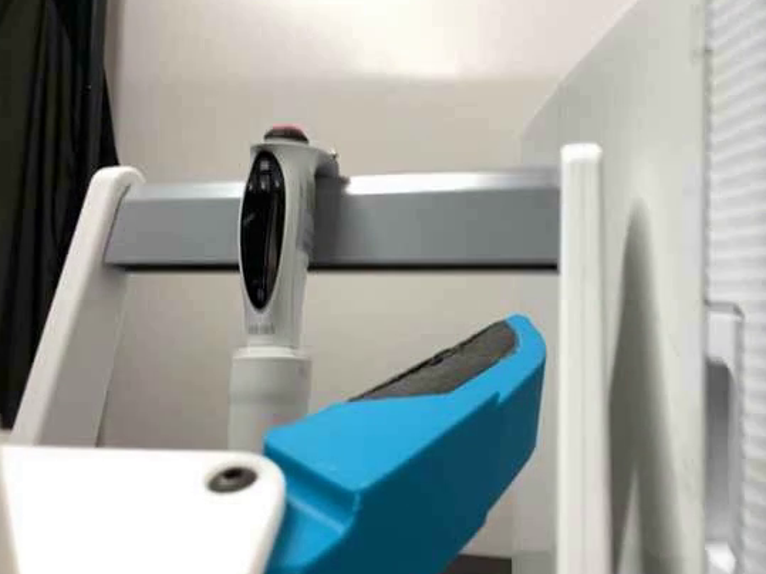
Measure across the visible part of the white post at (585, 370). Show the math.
Actual size: about 2.0 cm
Edges: (557, 370), (606, 370)
Size in the image = 606 - 557 = 49 px
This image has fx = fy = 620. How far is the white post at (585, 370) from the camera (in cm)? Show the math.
Depth = focal length * actual size / size in the image = 620 * 2.0 / 49 = 25.3 cm
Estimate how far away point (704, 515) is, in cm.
23.8
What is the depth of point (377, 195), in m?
0.317
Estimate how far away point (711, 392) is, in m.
0.236
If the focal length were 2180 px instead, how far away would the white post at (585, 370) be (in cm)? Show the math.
Depth = focal length * actual size / size in the image = 2180 * 2.0 / 49 = 89.0 cm
